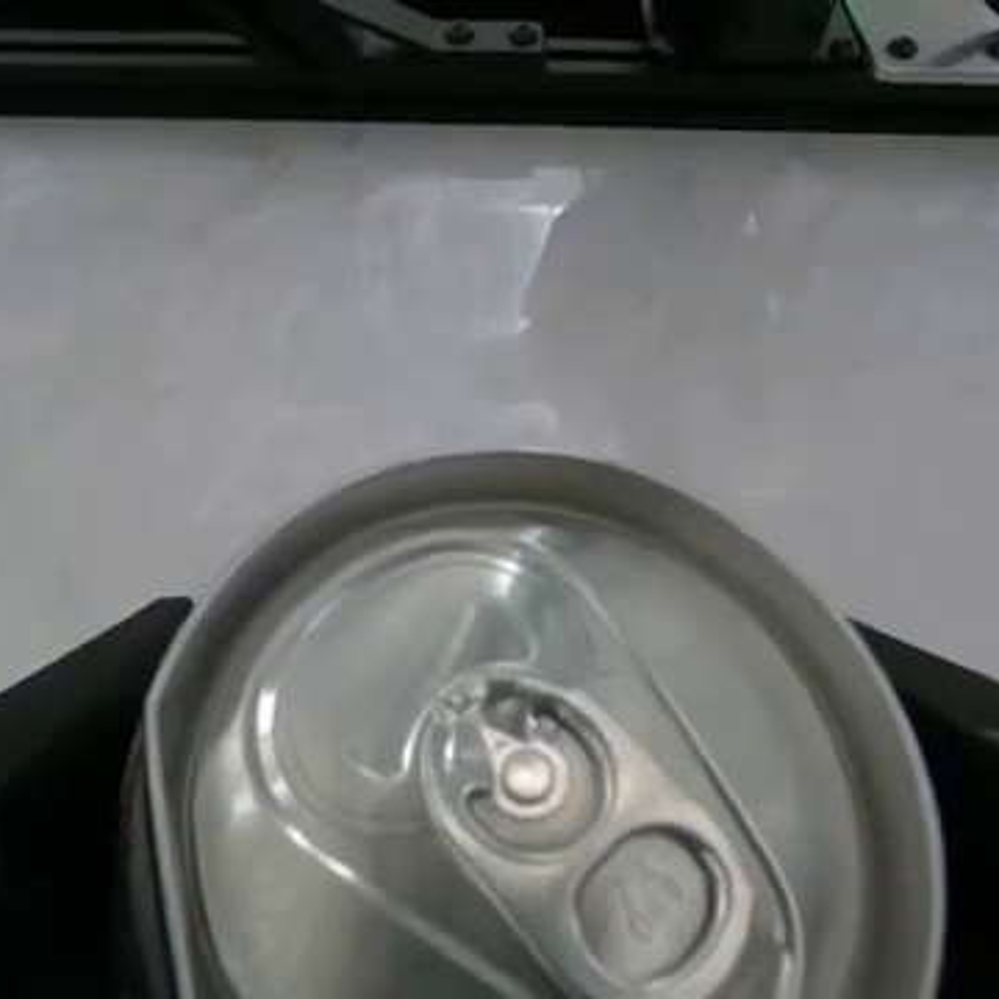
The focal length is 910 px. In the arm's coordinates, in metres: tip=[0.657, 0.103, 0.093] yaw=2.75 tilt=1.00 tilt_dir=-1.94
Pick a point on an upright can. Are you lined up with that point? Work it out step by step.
Upright can: at (531, 764)
Where the gripper would land if lowered straight down: (470, 653)
Offset right in the picture ≈ 0.002 m
Offset up in the picture ≈ -0.025 m
Picture right, in the arm's axes = (cos(yaw), sin(yaw)) = (cos(2.75), sin(2.75)) = (-0.924, 0.382)
Picture up, in the arm's axes = (-sin(yaw), cos(yaw)) = (-0.382, -0.924)
Move = offset right × picture right + offset up × picture up = 0.002 × (-0.924, 0.382) + (-0.025) × (-0.382, -0.924) = (0.008, 0.024) m
New position = tip + move = (0.657, 0.103) + (0.008, 0.024) = (0.665, 0.127) m
Length of the move = √(0.008² + 0.024²) = 0.025 m
Lined up (within 0.02 m)? 0.025 ≥ 0.02, so no
